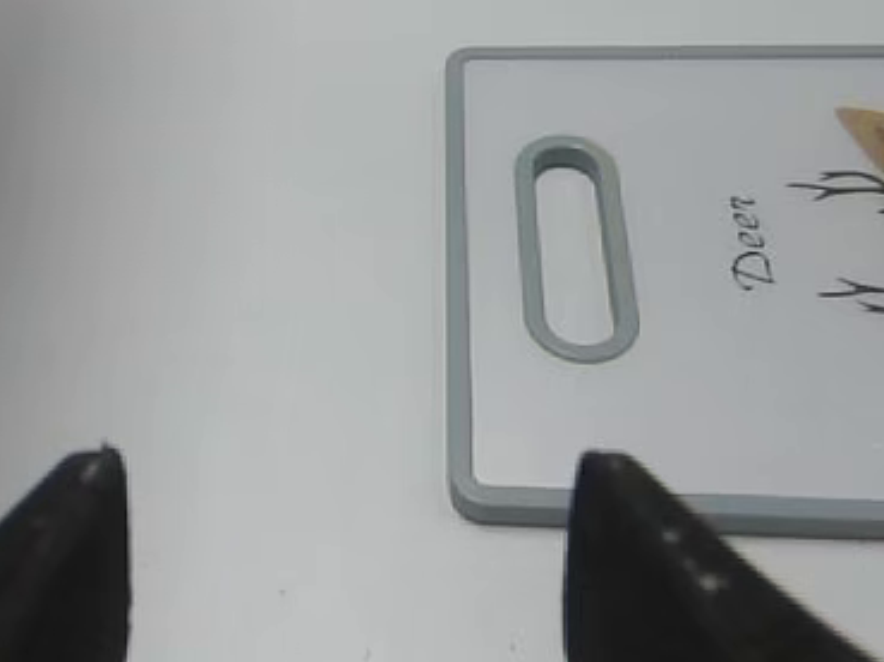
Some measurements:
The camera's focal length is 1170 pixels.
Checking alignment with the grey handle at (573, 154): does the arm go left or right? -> Right.
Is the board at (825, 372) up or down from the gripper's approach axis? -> Down.
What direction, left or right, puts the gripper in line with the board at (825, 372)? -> Right.
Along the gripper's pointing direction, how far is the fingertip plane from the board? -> About 26.0 centimetres.
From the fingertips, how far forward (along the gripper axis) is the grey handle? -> About 35.9 centimetres.
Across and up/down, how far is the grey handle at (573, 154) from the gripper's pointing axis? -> 9.9 centimetres to the right, 6.8 centimetres down.
